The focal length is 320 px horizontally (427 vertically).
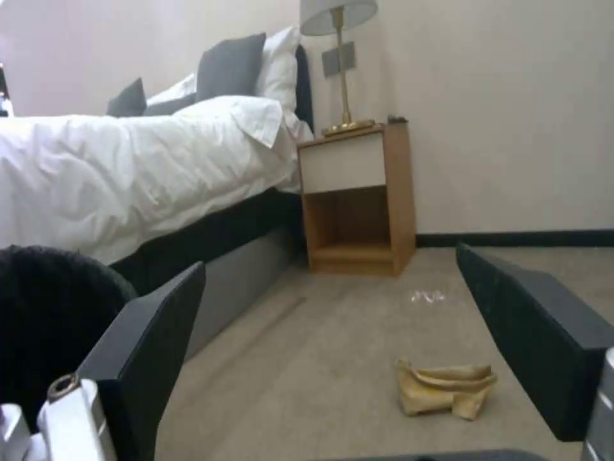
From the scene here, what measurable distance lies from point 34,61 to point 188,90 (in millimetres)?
2159

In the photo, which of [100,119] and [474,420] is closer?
[474,420]

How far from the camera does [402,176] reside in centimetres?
131.3

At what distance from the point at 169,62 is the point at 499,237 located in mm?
2123

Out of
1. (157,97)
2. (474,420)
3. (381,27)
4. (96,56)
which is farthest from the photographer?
(96,56)

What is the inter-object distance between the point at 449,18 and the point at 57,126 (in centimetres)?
135.0

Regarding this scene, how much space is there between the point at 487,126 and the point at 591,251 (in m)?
0.492

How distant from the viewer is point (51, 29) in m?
2.805

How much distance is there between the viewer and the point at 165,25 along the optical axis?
2102 mm

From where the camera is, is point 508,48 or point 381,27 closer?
point 508,48

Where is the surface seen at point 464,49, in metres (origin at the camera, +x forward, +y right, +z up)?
(1.257, 0.633, 0.535)

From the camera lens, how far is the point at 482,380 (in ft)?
1.985

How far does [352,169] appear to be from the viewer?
4.044 ft

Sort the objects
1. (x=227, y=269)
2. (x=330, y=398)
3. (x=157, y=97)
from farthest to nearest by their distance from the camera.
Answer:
(x=157, y=97) → (x=227, y=269) → (x=330, y=398)

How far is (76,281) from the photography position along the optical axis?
393 millimetres

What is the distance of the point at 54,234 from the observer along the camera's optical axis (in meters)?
0.644

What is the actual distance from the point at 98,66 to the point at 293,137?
7.026 ft

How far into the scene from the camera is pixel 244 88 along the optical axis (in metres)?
1.414

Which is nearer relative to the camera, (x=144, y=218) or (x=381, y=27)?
(x=144, y=218)

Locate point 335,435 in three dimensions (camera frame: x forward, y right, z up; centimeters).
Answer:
(61.0, 5.5, -30.4)

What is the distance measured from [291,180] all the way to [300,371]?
26.90 inches

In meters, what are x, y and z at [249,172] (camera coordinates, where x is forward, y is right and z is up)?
(1.124, -0.204, 0.146)

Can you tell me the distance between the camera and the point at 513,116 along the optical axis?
1205 mm
